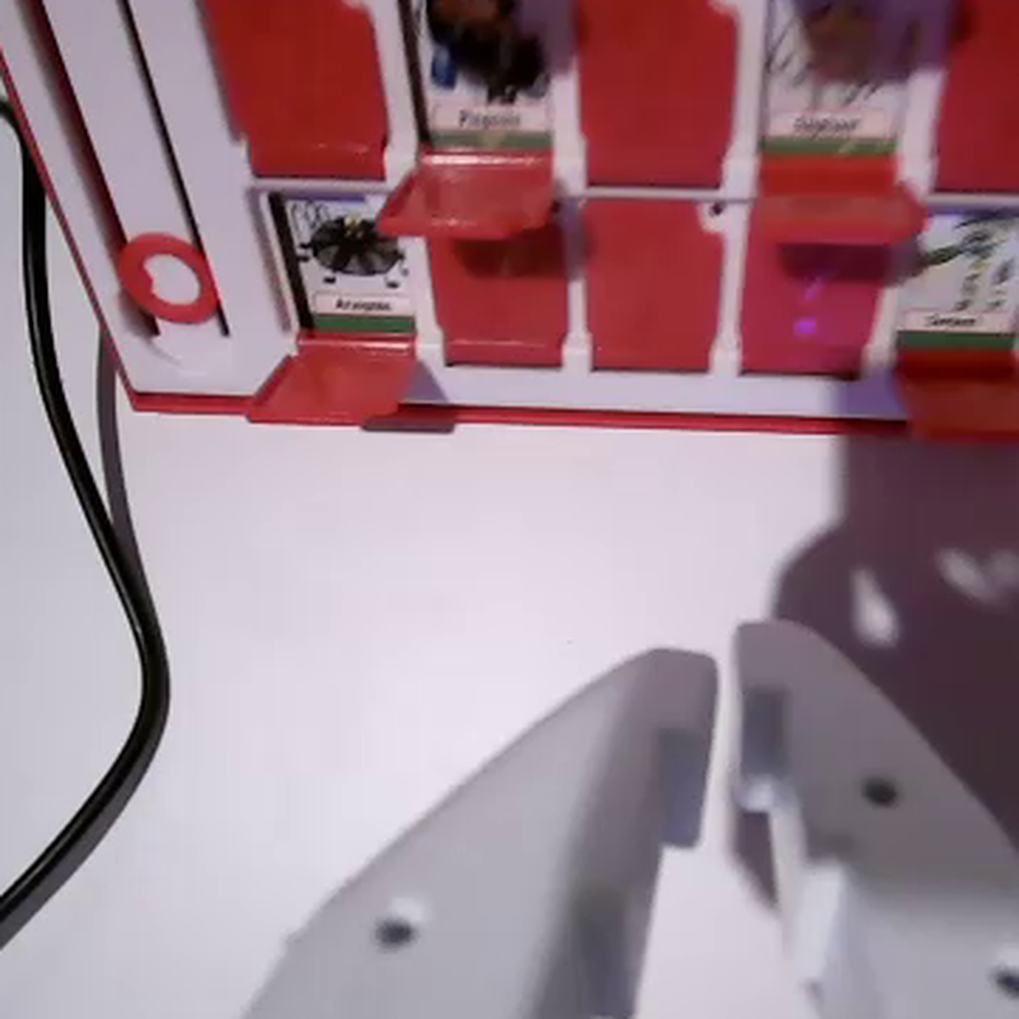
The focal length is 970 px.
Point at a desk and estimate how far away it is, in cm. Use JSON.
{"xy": [416, 565], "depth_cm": 22.7}
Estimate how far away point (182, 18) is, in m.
0.172
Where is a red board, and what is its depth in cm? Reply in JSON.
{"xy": [642, 114], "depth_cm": 17.7}
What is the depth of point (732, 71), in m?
0.172
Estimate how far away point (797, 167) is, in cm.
18.2
